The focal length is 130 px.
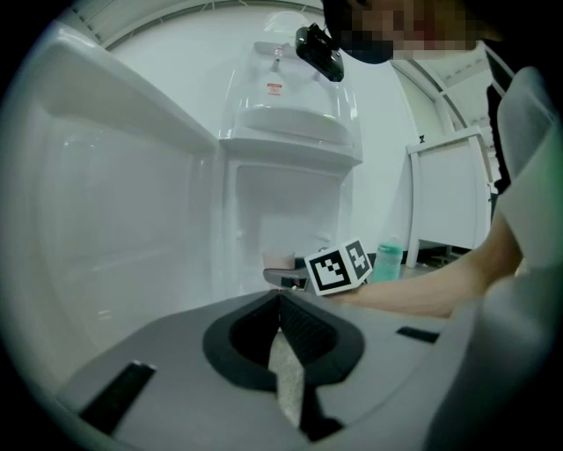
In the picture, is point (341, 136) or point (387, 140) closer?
point (341, 136)

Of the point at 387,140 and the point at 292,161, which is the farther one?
the point at 387,140

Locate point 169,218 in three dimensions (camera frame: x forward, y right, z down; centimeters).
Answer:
(15.1, -15.3, -1.0)

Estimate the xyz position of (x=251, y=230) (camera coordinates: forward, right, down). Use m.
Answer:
(0.409, -0.094, 0.014)

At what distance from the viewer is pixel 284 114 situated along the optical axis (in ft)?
0.619

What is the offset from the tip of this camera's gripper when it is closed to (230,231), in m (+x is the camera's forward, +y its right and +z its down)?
(0.157, -0.113, -0.042)

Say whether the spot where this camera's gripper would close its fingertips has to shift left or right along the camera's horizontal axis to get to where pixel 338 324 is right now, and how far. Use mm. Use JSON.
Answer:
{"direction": "right", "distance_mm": 20}

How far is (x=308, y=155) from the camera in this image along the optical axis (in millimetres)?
251

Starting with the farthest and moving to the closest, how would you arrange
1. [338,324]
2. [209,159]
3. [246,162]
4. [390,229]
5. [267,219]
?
[390,229] → [267,219] → [246,162] → [209,159] → [338,324]

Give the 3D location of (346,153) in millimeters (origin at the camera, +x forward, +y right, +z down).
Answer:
(234, 132, -147)

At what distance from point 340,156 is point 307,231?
0.834ft

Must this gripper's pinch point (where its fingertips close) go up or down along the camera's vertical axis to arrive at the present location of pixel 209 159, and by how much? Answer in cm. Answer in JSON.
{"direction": "up", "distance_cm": 16.7}

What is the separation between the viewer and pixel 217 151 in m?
0.208

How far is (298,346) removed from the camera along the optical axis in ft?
0.244

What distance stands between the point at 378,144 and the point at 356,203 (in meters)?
0.336

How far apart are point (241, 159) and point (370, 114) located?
734 millimetres

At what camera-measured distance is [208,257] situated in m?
0.219

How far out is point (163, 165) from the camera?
0.126 meters

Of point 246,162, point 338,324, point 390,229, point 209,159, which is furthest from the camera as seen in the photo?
point 390,229

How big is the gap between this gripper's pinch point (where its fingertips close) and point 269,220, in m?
0.328

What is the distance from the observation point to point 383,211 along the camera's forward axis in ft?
1.872

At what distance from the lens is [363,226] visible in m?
0.574

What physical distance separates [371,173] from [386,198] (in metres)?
0.152

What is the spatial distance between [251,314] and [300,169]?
0.275 meters

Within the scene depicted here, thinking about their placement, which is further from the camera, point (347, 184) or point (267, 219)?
point (267, 219)

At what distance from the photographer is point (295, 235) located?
439 mm

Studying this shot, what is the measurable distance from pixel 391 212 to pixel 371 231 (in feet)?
0.535
